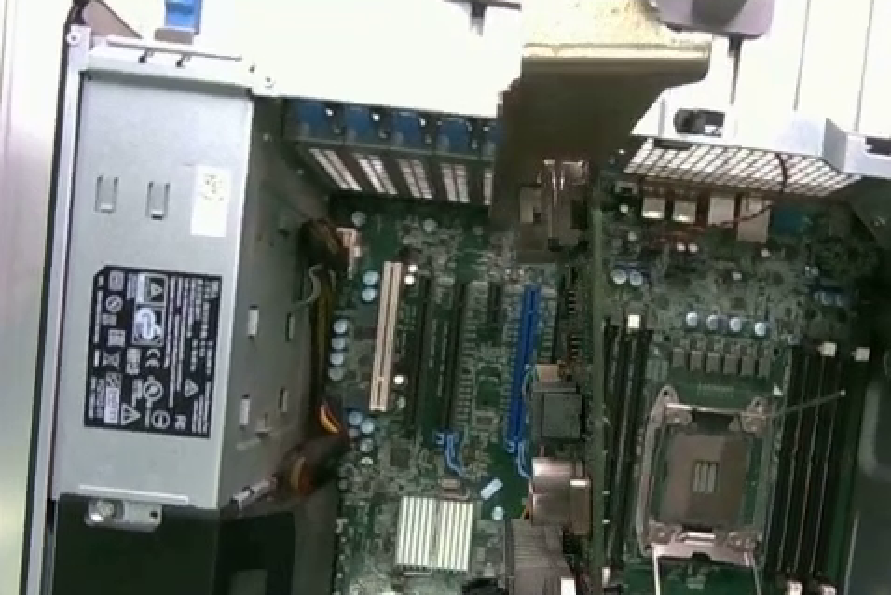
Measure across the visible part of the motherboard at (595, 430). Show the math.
Actual span ≈ 31.1 cm
Edges: (330, 418), (850, 442)
Span in pixels = √((850 - 330)² + (442 - 418)²) = 521 px
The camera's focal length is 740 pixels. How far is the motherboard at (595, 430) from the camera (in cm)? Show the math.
Depth = focal length × actual span / span in pixels = 740 × 31.1 / 521 = 44.2 cm
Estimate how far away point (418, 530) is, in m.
0.432
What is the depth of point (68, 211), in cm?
28.2
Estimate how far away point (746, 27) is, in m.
0.445
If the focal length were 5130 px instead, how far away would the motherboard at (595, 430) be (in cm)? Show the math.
Depth = focal length × actual span / span in pixels = 5130 × 31.1 / 521 = 306.2 cm
